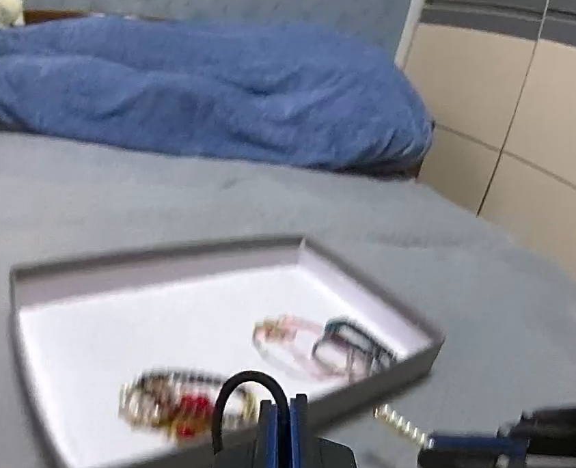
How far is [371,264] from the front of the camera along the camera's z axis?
534 mm

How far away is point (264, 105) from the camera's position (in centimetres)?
106.3

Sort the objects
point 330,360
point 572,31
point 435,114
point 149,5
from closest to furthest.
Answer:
1. point 330,360
2. point 572,31
3. point 149,5
4. point 435,114

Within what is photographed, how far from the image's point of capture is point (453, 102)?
1.769 metres

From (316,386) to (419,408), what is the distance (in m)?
0.083

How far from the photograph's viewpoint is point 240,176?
0.788 m

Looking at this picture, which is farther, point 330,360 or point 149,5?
point 149,5

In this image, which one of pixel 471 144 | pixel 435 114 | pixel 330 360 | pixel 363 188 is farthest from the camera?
pixel 435 114

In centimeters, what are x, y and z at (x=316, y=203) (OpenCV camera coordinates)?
(5.0, -5.5, 74.3)

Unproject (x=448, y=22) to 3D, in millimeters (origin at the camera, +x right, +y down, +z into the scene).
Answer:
(775, -1077, 1793)

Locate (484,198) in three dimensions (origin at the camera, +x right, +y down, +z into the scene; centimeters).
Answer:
(80.3, -17.1, 159.9)

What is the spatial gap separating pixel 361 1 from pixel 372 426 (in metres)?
2.100

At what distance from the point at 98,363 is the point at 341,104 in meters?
0.964

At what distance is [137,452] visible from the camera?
191 mm

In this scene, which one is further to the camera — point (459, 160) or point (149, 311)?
point (459, 160)

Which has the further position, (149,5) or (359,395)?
(149,5)

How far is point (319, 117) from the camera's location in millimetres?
1059

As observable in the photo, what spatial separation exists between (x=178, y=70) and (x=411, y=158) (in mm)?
666

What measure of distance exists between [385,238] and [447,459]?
486mm

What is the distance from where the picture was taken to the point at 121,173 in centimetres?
66.3

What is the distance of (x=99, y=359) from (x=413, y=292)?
365 millimetres

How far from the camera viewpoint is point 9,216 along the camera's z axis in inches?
16.59

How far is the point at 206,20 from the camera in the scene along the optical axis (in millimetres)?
1637
